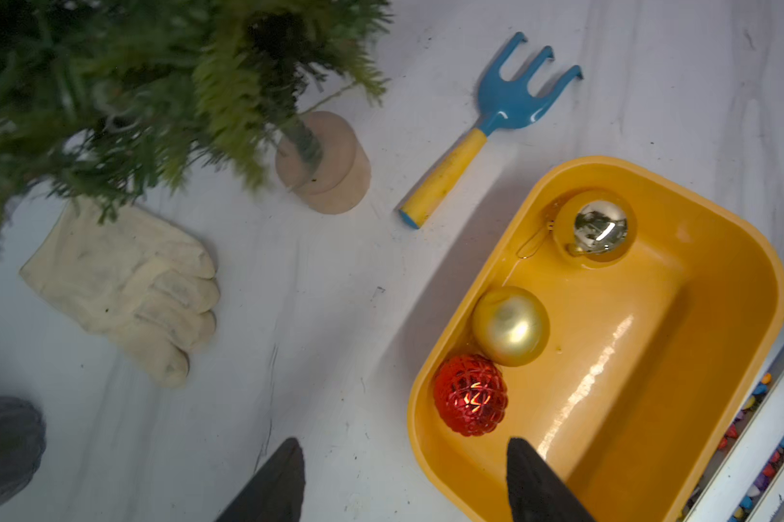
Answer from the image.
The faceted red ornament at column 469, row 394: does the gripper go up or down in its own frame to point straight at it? down
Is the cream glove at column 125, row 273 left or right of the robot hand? left
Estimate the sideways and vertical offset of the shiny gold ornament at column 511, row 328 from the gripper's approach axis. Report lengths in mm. right by 73, down by 52
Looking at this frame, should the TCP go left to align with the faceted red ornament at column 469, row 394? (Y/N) N
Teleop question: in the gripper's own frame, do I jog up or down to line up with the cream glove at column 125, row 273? down
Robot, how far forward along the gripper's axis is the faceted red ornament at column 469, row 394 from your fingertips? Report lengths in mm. 108
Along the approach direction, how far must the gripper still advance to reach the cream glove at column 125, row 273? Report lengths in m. 0.251
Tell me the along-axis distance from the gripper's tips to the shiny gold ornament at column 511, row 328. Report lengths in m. 0.130
